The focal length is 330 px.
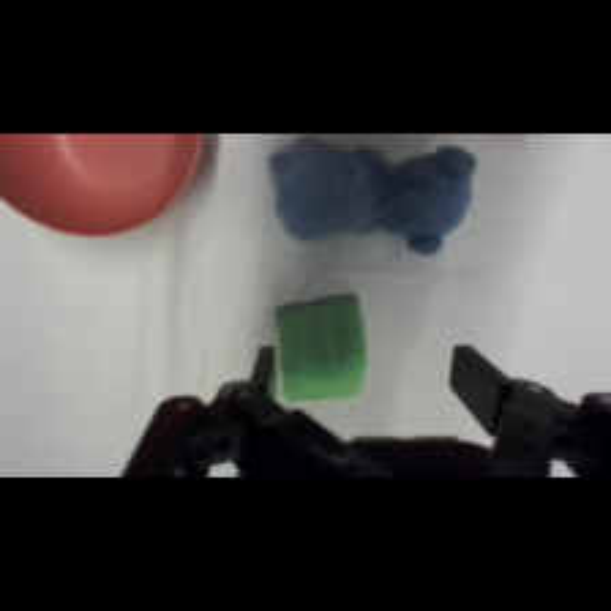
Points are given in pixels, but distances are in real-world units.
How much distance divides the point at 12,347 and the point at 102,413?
0.368 feet

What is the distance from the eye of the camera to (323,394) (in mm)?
309

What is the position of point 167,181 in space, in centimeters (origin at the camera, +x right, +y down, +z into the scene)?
(-12.4, -11.5, 29.4)

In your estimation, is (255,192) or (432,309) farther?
(432,309)

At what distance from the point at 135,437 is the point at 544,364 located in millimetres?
455

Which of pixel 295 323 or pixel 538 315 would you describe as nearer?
pixel 295 323

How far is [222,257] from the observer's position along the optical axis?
319 millimetres

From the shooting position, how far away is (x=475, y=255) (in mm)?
320

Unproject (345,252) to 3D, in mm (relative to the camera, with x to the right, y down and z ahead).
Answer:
(37, -55, 318)

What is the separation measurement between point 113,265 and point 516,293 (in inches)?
15.72

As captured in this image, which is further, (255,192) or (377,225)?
(255,192)

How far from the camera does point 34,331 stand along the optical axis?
338 mm

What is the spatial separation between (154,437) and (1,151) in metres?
0.303

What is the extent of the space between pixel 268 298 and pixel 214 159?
0.136 metres

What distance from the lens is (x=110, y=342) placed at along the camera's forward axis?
342 mm

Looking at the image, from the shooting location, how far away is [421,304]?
0.332 metres

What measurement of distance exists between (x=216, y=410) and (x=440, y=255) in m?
0.280

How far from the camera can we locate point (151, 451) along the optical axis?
8.3cm

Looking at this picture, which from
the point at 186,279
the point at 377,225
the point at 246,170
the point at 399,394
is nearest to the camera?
the point at 377,225

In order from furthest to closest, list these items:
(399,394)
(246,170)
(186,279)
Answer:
(399,394) > (186,279) > (246,170)

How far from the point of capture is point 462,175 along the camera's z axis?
0.226 metres

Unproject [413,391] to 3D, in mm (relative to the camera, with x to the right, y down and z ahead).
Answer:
(116, 89, 358)

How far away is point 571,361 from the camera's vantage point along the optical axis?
351 millimetres
